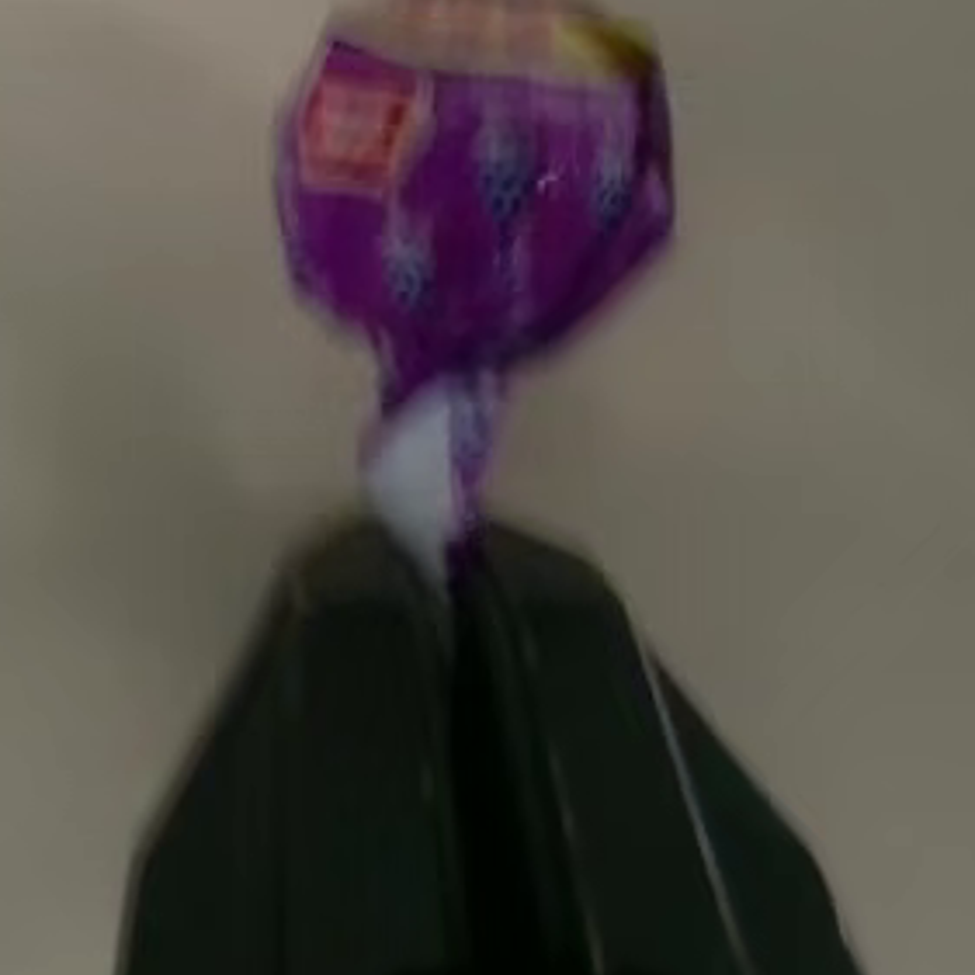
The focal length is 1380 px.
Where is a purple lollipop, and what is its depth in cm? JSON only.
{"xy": [473, 199], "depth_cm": 8.9}
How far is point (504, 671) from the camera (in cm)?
7.1
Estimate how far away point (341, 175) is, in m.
0.093
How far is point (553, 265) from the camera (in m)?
0.091
